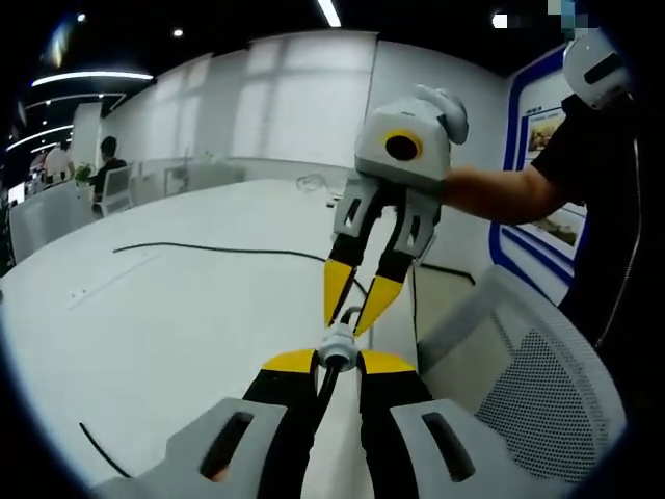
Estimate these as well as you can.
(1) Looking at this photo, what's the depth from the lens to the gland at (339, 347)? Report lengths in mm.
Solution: Approx. 113 mm
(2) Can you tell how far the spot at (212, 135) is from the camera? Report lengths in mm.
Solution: Approx. 2285 mm
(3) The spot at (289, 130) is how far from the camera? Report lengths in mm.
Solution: Approx. 2159 mm
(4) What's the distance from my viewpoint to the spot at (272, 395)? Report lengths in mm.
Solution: Approx. 64 mm
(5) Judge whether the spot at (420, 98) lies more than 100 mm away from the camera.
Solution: Yes
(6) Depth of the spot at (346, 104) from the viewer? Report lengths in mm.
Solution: Approx. 1959 mm
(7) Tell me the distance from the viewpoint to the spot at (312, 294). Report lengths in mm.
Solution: Approx. 396 mm
